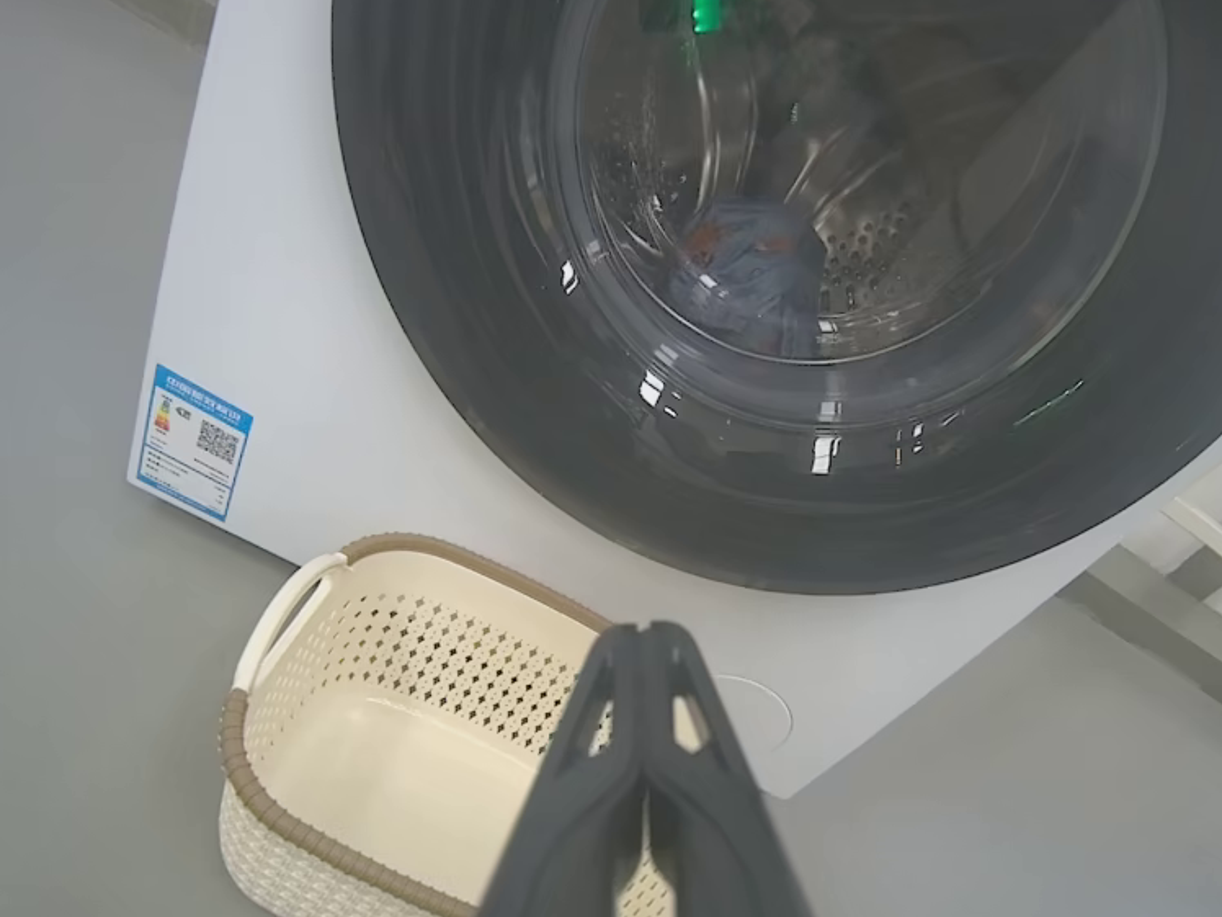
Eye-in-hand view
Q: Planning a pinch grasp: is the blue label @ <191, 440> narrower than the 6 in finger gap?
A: yes
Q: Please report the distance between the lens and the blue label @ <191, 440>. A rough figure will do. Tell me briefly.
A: The distance from the camera to the blue label @ <191, 440> is 21 in.
